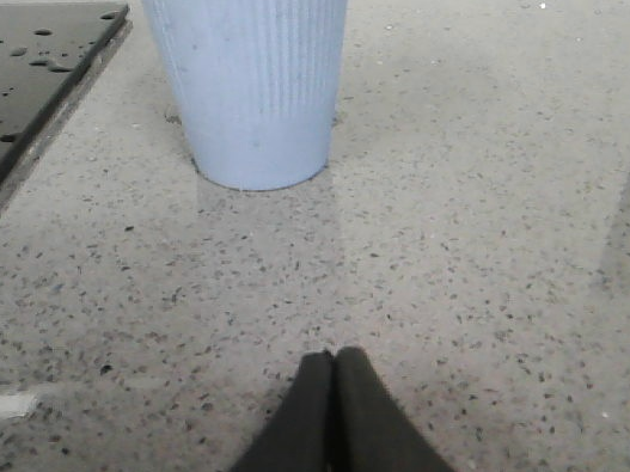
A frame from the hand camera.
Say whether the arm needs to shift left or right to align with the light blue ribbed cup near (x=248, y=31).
I'm going with left.
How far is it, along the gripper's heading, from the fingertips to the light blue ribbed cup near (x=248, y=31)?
The light blue ribbed cup near (x=248, y=31): 3.8 inches.
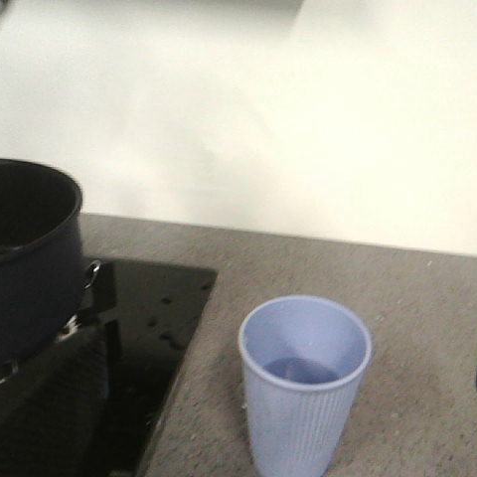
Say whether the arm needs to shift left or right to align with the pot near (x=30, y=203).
I'm going with left.
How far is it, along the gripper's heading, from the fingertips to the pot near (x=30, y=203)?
The pot near (x=30, y=203): 11.2 inches.
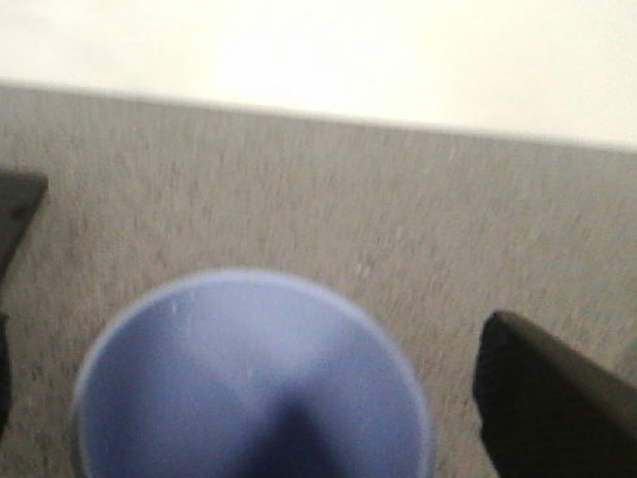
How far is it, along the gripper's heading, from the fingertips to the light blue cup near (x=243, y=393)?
The light blue cup near (x=243, y=393): 2.3 inches.
